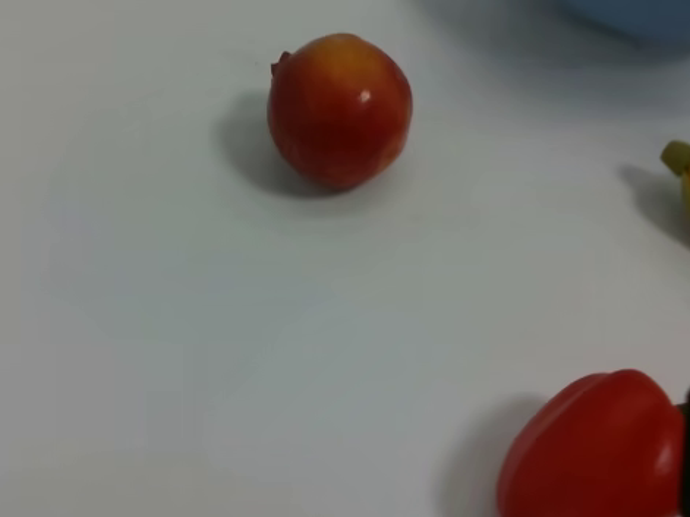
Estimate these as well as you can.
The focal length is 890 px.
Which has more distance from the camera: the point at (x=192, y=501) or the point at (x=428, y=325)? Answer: The point at (x=428, y=325).
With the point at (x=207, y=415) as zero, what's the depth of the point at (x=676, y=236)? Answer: 3 in.
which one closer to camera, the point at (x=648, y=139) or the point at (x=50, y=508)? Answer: The point at (x=50, y=508).
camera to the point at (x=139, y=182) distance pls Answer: 18 in.
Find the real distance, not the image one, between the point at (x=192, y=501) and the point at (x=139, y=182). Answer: 7 in.
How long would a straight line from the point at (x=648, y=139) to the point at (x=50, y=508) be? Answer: 14 in.
